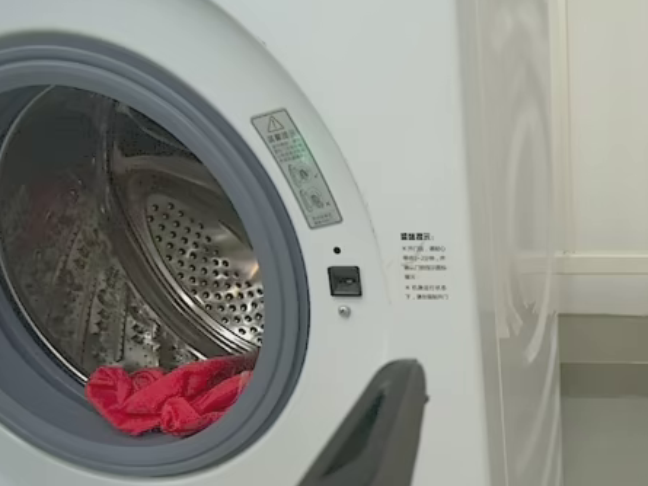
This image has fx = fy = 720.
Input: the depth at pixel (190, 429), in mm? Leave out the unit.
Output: 647
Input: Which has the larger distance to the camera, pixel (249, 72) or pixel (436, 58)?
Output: pixel (249, 72)
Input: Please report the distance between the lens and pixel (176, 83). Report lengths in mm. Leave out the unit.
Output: 537
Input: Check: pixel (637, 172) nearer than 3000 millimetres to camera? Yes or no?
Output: Yes
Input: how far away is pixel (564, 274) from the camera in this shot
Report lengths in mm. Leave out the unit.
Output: 1380
